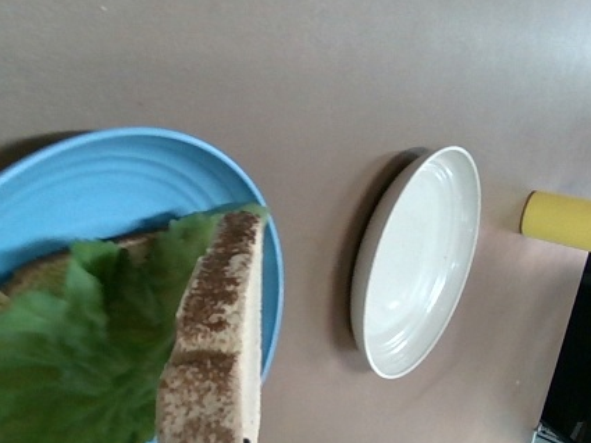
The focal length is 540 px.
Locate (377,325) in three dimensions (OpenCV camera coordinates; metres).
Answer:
(0.070, 0.090, 0.468)

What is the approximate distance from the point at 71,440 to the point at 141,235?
9.0cm

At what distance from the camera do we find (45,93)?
0.20 meters

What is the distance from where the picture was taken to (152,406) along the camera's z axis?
0.672 feet

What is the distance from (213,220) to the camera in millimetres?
236

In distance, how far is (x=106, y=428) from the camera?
0.647 ft

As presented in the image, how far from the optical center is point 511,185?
68.0cm

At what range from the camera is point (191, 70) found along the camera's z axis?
25.3cm

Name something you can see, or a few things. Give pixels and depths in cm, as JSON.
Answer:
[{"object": "plate", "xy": [75, 190], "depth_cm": 20.9}, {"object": "lettuce", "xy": [42, 395], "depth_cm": 18.8}]

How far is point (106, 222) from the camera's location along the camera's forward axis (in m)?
0.23

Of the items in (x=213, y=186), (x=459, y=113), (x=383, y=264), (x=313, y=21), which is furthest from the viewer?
(x=459, y=113)

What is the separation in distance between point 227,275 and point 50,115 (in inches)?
4.23

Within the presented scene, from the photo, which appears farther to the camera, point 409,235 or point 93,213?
point 409,235

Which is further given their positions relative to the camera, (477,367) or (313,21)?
(477,367)

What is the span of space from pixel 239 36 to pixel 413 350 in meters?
0.35

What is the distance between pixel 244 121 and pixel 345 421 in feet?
1.00

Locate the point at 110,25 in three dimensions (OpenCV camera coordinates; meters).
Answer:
(-0.074, -0.078, 0.215)

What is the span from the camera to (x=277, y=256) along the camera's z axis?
0.29 metres
